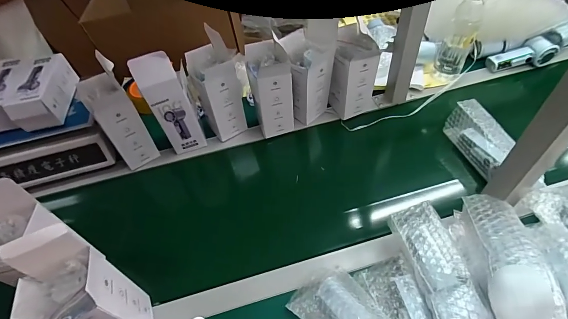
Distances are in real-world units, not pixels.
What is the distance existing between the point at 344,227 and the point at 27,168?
2.790ft

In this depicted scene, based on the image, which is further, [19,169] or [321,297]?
[19,169]

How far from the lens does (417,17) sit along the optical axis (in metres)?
0.61

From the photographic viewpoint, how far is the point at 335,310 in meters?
0.44

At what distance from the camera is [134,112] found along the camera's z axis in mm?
636

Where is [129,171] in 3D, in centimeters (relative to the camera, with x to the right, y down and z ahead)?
(-34.8, 2.8, 72.2)

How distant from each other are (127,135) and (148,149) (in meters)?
0.06

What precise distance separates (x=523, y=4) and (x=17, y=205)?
3.409ft

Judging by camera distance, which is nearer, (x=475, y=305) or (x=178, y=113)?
(x=475, y=305)

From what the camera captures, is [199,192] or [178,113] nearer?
[178,113]

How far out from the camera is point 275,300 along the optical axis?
0.50 meters

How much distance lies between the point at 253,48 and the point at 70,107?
16.27 inches

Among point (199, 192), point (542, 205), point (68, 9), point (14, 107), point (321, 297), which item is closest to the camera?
point (321, 297)

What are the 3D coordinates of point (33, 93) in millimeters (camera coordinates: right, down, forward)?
(-477, -126, 610)

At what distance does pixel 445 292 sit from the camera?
16.80 inches

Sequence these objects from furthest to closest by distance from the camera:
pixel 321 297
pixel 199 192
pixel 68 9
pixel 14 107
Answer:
pixel 68 9 → pixel 199 192 → pixel 14 107 → pixel 321 297

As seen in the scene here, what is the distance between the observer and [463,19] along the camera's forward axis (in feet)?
2.33

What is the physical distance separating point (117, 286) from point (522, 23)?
1000 millimetres

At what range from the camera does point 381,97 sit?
0.78 metres

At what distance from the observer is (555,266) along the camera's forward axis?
17.38 inches

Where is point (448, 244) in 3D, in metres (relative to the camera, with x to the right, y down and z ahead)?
(0.234, 0.121, 0.456)

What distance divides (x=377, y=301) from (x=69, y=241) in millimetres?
420

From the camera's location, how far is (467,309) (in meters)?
0.41
